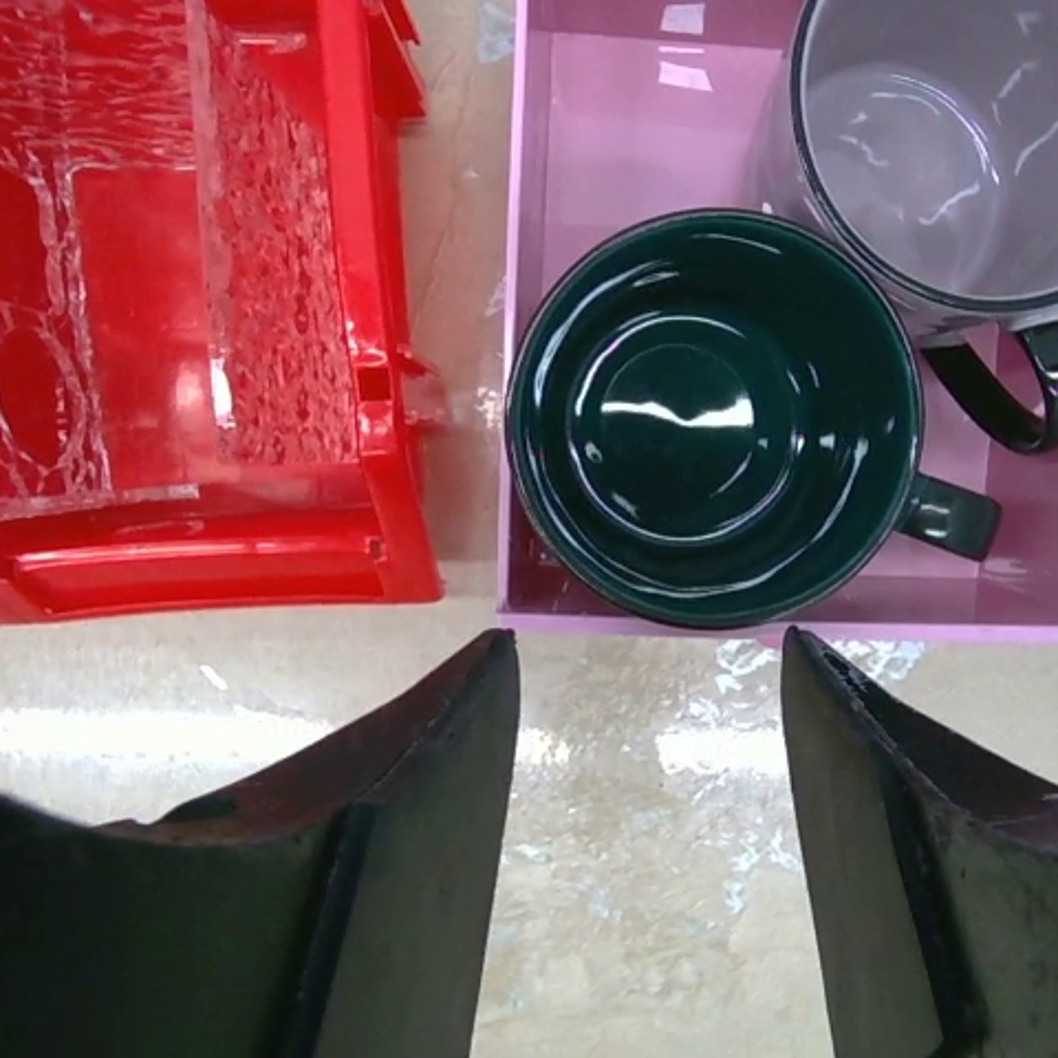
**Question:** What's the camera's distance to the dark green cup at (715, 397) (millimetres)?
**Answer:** I'd estimate 241 millimetres.

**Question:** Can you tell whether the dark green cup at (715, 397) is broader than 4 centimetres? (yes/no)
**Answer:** Yes

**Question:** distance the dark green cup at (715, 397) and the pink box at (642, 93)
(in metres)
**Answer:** I'd say 0.096 metres.

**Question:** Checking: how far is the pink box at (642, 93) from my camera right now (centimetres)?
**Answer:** 25.6 centimetres.

